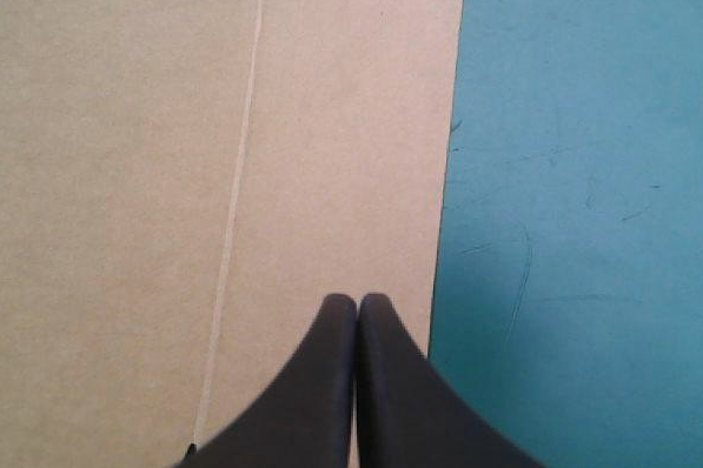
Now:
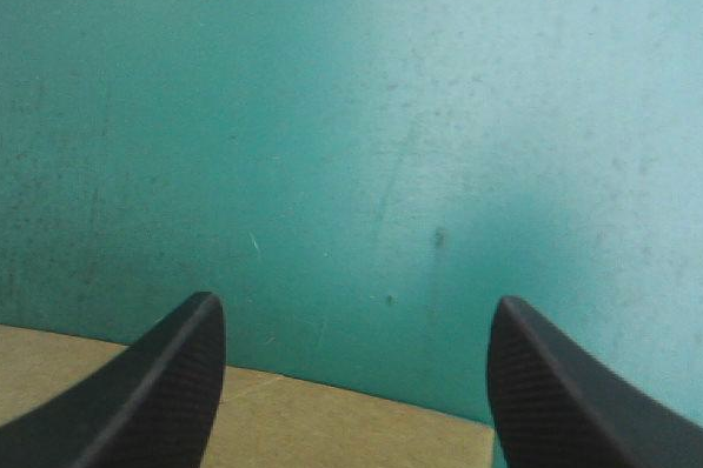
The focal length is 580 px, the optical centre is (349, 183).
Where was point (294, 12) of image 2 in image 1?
out of view
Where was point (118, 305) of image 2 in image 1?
out of view
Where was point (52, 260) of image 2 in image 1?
out of view
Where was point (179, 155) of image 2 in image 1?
out of view
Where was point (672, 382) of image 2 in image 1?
out of view
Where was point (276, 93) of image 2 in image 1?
out of view
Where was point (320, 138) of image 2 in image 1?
out of view
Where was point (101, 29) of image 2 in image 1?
out of view
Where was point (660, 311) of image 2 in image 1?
out of view
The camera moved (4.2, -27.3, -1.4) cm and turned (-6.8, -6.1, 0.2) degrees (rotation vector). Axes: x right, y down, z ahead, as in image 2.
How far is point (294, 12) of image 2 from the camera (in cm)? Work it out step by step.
Match in image 1: out of view, so can't triangulate
Estimated depth ≈ 29.6 cm
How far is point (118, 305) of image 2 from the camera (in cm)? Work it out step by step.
Match in image 1: out of view, so can't triangulate
Estimated depth ≈ 32.3 cm
